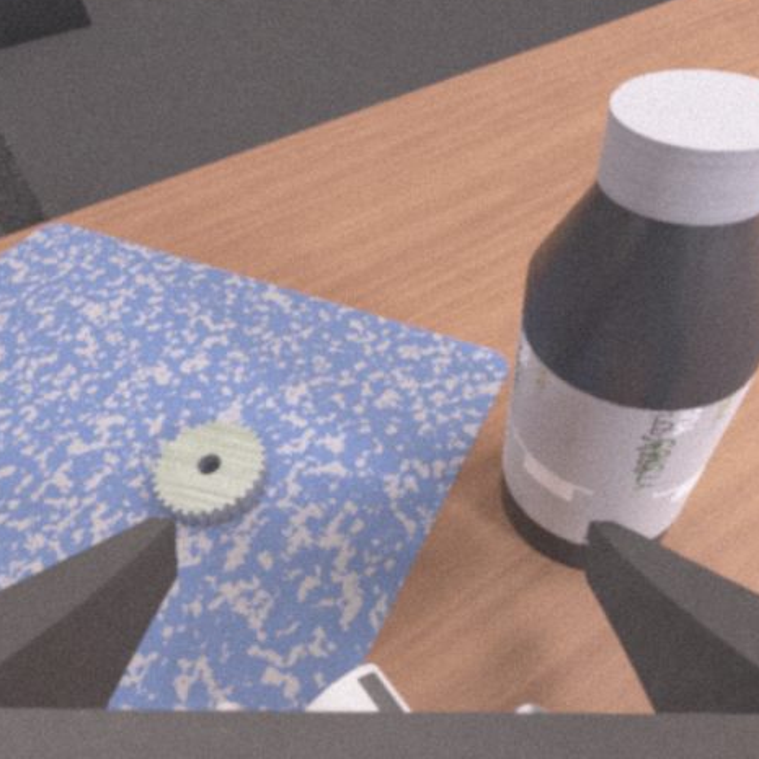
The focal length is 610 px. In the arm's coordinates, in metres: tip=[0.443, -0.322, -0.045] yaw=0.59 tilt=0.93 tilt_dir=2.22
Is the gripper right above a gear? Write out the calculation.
Gear: at (219, 488)
Spot straight below the gripper: (390, 600)
Offset right in the image ≈ -0.052 m
Offset up in the image ≈ 0.032 m
Image right, in the arm's axes = (cos(yaw), sin(yaw)) = (cos(0.59), sin(0.59)) = (0.831, 0.556)
Image up, in the arm's axes = (-sin(yaw), cos(yaw)) = (-0.556, 0.831)
Move = offset right × image right + offset up × image up = -0.052 × (0.831, 0.556) + 0.032 × (-0.556, 0.831) = (-0.061, -0.002) m
New position = tip + move = (0.443, -0.322) + (-0.061, -0.002) = (0.382, -0.324) m
Distance to move = √((-0.061)² + (-0.002)²) = 0.061 m
Lined up (within 0.02 m)? 0.061 ≥ 0.02, so no
